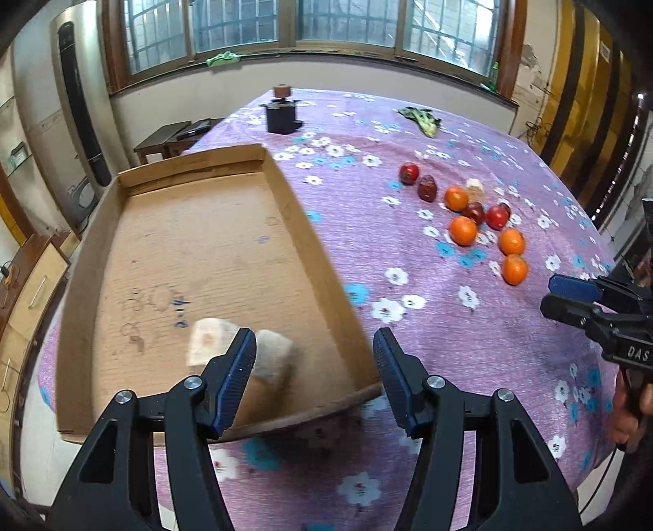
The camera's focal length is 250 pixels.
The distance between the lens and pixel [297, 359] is sixteen centimetres.
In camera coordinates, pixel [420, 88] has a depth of one hundred four centimetres.
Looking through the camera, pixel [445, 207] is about twenty-eight centimetres away.
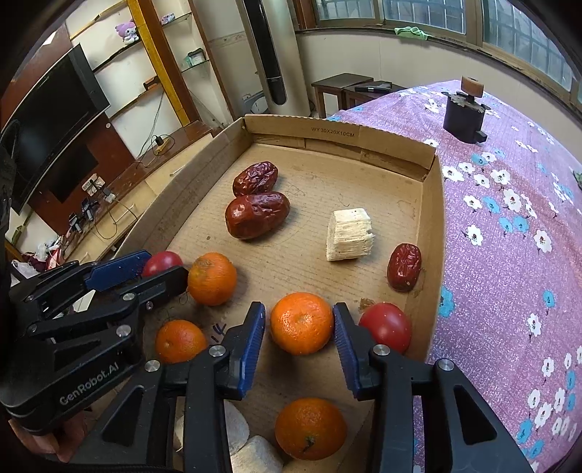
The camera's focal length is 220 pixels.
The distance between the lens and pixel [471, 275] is thirteen centimetres.
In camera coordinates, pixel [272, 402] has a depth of eleven centimetres.
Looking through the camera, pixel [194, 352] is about eleven centimetres away.
